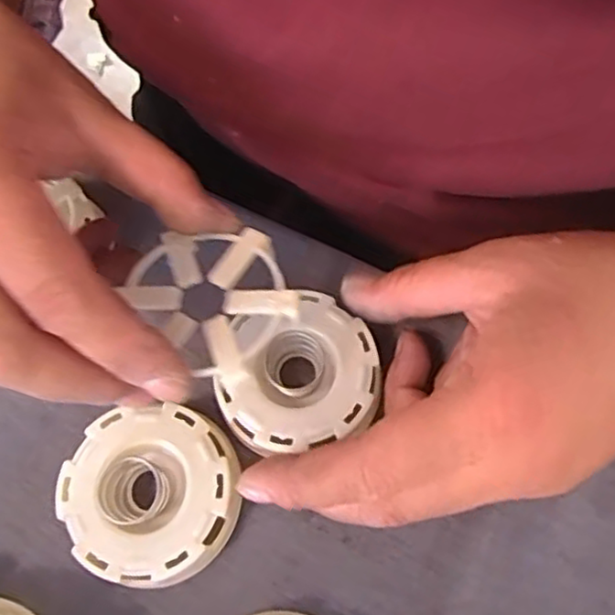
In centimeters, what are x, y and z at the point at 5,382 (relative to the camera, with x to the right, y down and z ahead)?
(-8.5, 2.1, 19.1)

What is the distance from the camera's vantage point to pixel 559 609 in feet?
0.819

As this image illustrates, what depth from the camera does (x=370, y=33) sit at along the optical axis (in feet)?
0.611

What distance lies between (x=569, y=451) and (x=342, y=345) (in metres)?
0.095

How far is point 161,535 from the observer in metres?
0.247

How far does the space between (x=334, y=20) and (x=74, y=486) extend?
7.40 inches

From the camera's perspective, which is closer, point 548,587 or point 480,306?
point 480,306

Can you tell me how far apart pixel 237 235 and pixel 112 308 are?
59 mm

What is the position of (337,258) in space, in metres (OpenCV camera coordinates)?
(0.013, -0.022, 0.301)

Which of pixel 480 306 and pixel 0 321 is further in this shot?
pixel 480 306

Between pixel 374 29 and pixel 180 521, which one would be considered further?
pixel 180 521

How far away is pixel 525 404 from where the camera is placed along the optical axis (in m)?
0.199

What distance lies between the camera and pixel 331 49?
0.195m

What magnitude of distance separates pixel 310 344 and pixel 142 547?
9.7 cm

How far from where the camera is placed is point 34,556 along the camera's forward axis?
263mm

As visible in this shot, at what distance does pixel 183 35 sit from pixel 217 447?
15.2 cm

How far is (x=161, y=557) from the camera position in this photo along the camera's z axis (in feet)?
0.801

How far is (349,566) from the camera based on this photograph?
0.848 ft

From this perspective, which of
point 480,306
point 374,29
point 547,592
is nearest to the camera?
point 374,29

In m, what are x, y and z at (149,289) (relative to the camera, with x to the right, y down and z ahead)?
(-0.055, -0.006, 0.235)

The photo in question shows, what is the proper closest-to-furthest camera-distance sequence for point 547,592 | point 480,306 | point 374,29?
point 374,29, point 480,306, point 547,592

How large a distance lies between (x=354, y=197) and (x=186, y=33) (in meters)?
0.102

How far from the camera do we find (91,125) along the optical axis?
0.212 m
